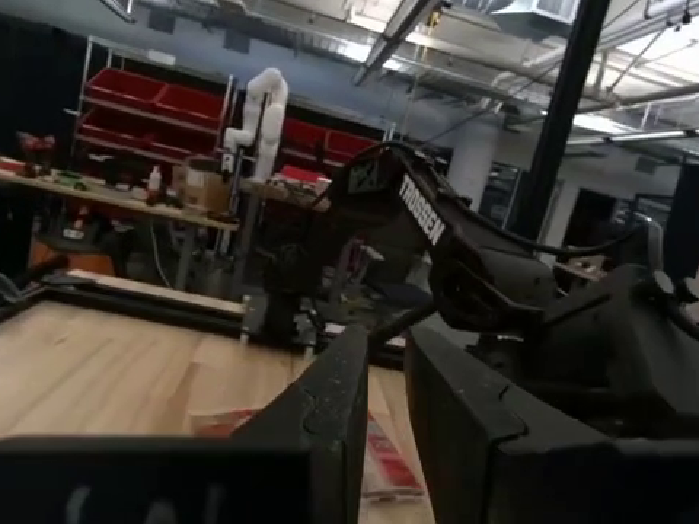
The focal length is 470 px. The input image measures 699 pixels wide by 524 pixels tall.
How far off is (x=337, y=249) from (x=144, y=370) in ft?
0.969

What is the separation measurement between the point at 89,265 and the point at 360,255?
178.7 cm

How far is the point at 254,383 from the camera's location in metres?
0.643

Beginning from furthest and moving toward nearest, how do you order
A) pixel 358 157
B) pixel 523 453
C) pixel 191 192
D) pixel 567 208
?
pixel 567 208 > pixel 191 192 > pixel 358 157 > pixel 523 453

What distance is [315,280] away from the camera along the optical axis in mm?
742

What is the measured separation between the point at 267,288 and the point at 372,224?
0.291 meters

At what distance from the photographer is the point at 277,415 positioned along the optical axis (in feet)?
0.210

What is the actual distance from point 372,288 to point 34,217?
232.0 centimetres

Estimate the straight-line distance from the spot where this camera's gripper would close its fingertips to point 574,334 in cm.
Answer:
18.2

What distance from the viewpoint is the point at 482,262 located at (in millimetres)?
314

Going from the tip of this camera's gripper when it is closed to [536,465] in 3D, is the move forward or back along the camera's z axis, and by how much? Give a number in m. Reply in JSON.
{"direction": "back", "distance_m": 0.061}

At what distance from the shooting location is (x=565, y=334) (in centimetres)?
25.6

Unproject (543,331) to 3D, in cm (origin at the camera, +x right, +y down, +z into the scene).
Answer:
(11.1, 4.0, 26.9)

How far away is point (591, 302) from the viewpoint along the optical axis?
0.254 m

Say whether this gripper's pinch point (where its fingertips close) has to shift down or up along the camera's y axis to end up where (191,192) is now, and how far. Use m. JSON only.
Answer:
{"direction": "up", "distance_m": 0.472}

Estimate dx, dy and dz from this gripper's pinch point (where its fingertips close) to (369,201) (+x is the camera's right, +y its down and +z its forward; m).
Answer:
(0.011, -0.085, 0.401)

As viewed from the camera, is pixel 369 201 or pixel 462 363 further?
pixel 369 201

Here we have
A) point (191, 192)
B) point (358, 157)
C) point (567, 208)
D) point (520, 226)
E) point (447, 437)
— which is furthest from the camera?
point (567, 208)

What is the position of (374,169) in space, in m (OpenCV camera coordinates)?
(0.026, -0.095, 0.485)

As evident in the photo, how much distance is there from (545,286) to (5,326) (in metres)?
0.658

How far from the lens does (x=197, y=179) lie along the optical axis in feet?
10.060

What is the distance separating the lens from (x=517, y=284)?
1.038ft

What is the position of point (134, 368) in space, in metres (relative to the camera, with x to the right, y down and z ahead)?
(-0.273, 0.136, 0.593)

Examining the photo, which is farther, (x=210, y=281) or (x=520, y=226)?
(x=210, y=281)

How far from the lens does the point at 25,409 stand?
453mm

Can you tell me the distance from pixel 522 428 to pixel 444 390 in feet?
0.053

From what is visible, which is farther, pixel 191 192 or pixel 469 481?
pixel 191 192
